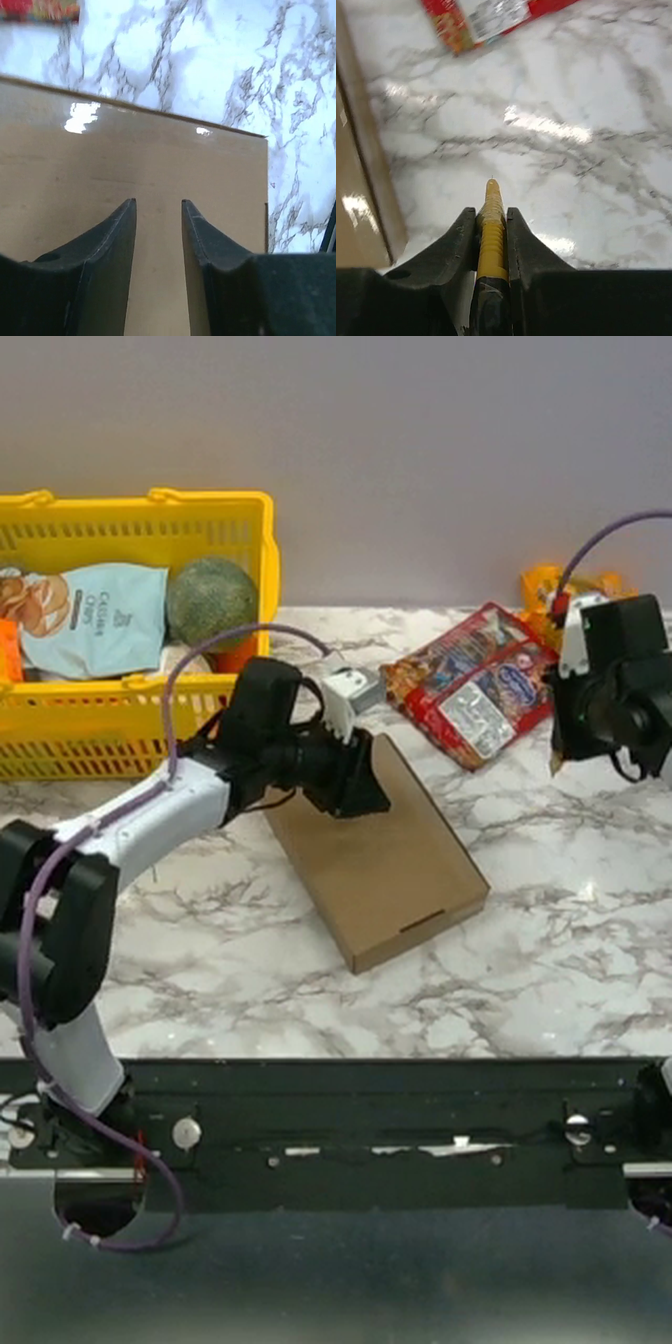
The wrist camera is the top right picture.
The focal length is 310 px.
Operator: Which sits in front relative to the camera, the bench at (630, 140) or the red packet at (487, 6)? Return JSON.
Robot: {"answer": "red packet"}
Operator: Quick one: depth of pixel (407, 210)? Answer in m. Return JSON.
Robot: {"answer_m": 0.344}
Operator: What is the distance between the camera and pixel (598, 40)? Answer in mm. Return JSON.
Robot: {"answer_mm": 332}
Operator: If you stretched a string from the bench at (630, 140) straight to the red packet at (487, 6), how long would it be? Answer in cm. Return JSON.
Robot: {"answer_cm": 20.7}
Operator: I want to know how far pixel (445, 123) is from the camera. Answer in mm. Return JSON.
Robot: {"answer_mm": 333}
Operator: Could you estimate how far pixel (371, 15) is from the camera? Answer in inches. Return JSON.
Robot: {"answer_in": 12.4}
